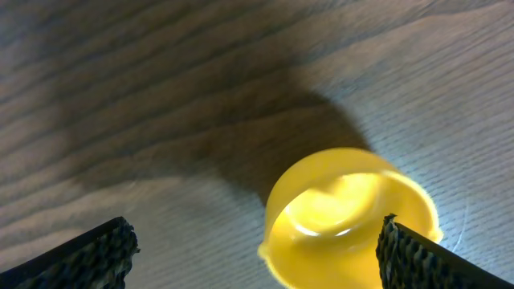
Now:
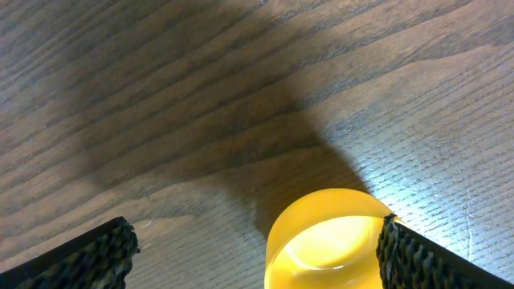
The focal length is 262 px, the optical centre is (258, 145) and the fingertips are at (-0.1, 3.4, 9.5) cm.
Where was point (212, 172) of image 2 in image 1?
[204, 129]
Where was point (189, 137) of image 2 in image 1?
[180, 89]
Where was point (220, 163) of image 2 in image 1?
[213, 119]
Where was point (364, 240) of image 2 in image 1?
[367, 203]
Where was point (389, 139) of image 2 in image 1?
[395, 100]
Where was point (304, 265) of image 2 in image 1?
[304, 230]
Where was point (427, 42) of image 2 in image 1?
out of view
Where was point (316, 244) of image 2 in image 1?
[317, 208]
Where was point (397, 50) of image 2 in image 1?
[411, 1]
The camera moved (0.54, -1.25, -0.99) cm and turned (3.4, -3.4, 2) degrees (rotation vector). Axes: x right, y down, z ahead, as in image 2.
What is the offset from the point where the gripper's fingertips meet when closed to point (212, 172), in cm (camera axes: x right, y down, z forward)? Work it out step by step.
Same point in image 1: (204, 129)
Lens distortion: small
Without the rotation = (204, 129) rotated by (-3.4, 3.4, -2) degrees = (220, 146)
Parallax in y = 146 - 172 = -26 px
Pixels from centre = 146 - 145 = 1 px
Depth = (focal length * move down - pixels from centre * move ahead) / parallax = (262 * (-1.25) - 1 * (-0.99)) / (-26) = (-327.5 - (-0.99)) / (-26) = -326.51 / (-26) = 12.6 cm
Right of the camera = (x - centre x) * depth / focal length = (212 - 258) * 12.6 / 262 = -2.2 cm
Down from the camera = (y - centre y) * depth / focal length = (172 - 145) * 12.6 / 262 = 1.3 cm
From the fingertips = (right, down, depth) - fingertips = (-2.2, 1.3, 12.6) - (-0.1, 3.4, 9.5) = (-2.1, -2.1, 3.1) cm
Would closing now pinch that exact spot? no
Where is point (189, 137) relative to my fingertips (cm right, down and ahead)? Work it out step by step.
Same point in image 1: (180, 89)
Lens distortion: small
Without the rotation = (180, 89) rotated by (-3.4, 3.4, -2) degrees = (196, 108)
Parallax in y = 108 - 137 = -29 px
Pixels from centre = 108 - 145 = -37 px
Depth = (focal length * move down - pixels from centre * move ahead) / parallax = (262 * (-1.25) - (-37) * (-0.99)) / (-29) = (-327.5 - 36.63) / (-29) = -364.13 / (-29) = 12.6 cm
Right of the camera = (x - centre x) * depth / focal length = (189 - 258) * 12.6 / 262 = -3.3 cm
Down from the camera = (y - centre y) * depth / focal length = (137 - 145) * 12.6 / 262 = -0.4 cm
From the fingertips = (right, down, depth) - fingertips = (-3.3, -0.4, 12.6) - (-0.1, 3.4, 9.5) = (-3.2, -3.8, 3.1) cm
Would closing now pinch that exact spot? no
